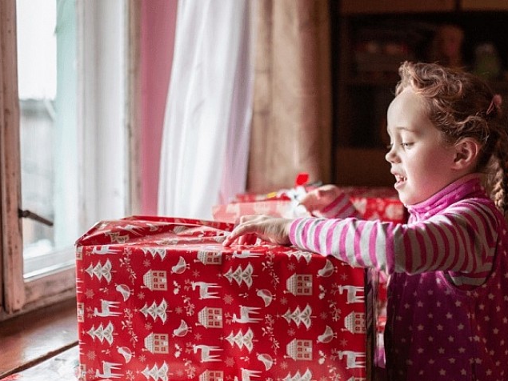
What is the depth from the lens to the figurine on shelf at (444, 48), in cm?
268.4
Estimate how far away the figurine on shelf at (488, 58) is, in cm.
272.3
